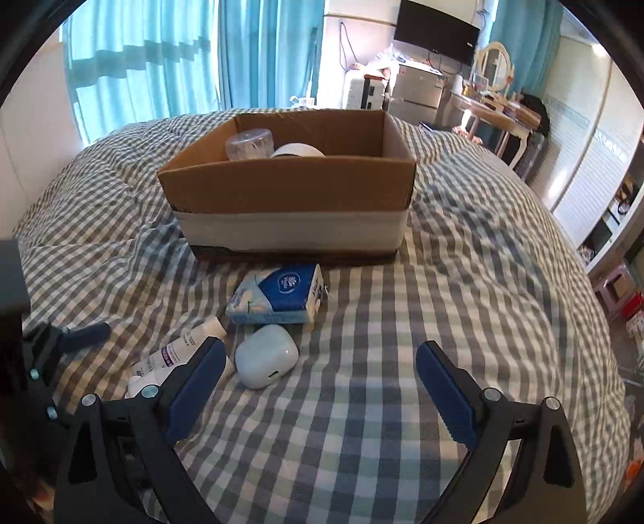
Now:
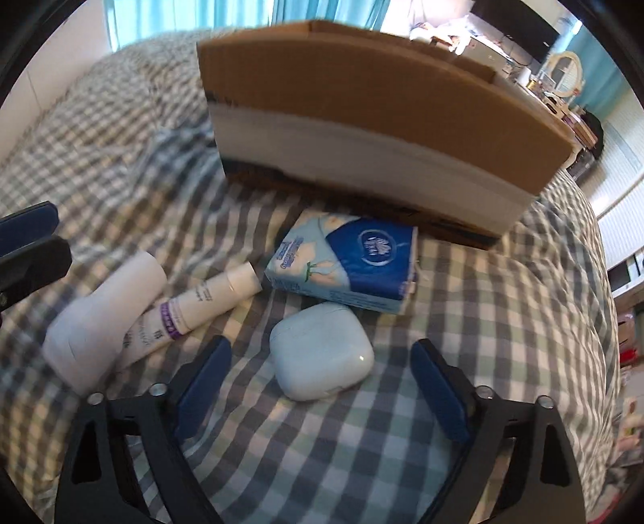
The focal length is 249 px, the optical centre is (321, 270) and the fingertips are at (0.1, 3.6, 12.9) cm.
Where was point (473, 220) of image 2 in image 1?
[362, 247]
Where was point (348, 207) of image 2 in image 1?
[280, 263]
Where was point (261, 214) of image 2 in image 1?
[221, 279]
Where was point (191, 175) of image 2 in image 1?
[172, 260]
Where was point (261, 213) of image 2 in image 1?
[221, 279]
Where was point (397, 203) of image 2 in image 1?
[309, 252]
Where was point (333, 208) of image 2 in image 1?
[269, 265]
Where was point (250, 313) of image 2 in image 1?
[224, 345]
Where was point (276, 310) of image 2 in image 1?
[239, 339]
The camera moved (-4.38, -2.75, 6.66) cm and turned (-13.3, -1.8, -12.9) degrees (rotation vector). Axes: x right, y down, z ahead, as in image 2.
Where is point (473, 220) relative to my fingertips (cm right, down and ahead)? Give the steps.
Same point in image 1: (362, 247)
Lens distortion: too large to triangulate
Depth by eye ≈ 13.6 cm
Right of the camera ≈ 9.7 cm
Down from the camera ≈ -3.2 cm
Offset = (right, down, depth) - fingertips = (9.7, -3.2, 13.6) - (0.1, 3.6, 12.9) = (9.6, -6.8, 0.7) cm
Between the fingers? no
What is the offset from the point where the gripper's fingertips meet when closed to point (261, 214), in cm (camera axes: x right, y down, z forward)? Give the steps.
Same point in image 1: (221, 279)
Lens distortion: too large to triangulate
Depth by eye ≈ 15.9 cm
Right of the camera ≈ -4.0 cm
Down from the camera ≈ -3.7 cm
Offset = (right, down, depth) - fingertips = (-4.0, -3.7, 15.9) - (0.1, 3.6, 12.9) = (-4.1, -7.3, 3.0) cm
Between the fingers? no
